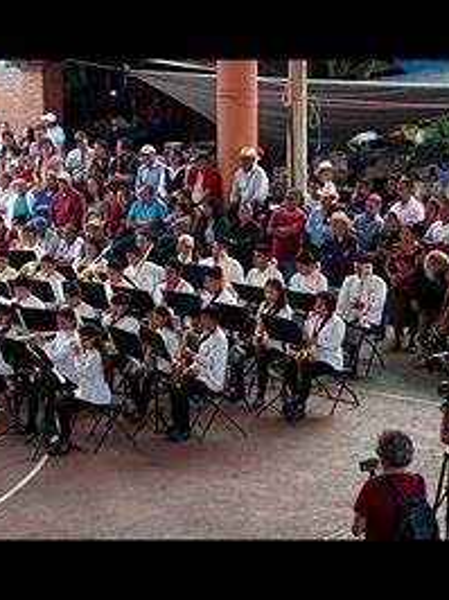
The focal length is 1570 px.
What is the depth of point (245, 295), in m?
17.45
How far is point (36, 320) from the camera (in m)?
16.19
